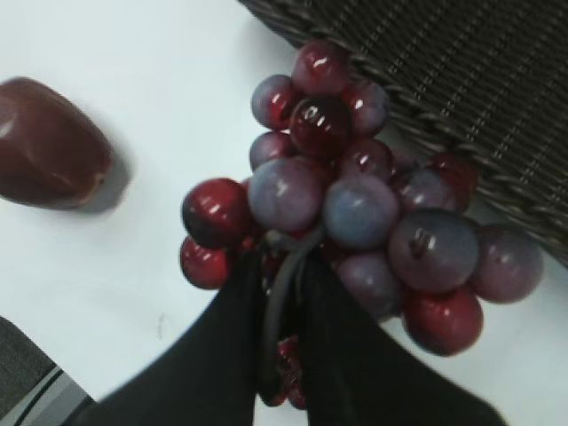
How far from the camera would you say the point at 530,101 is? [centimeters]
The depth is 25.2 cm.
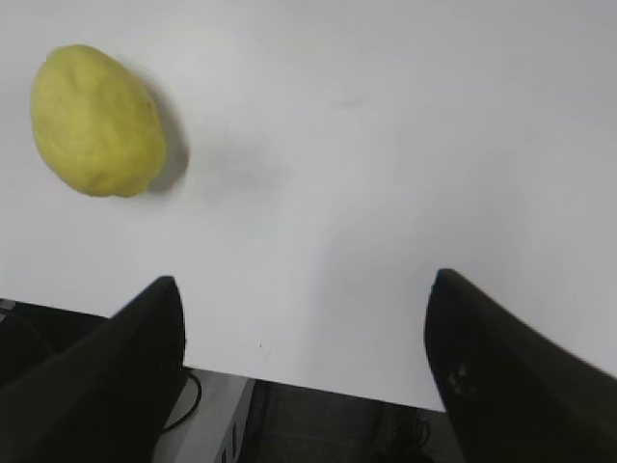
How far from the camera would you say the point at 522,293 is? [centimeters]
The depth is 28.1 cm.
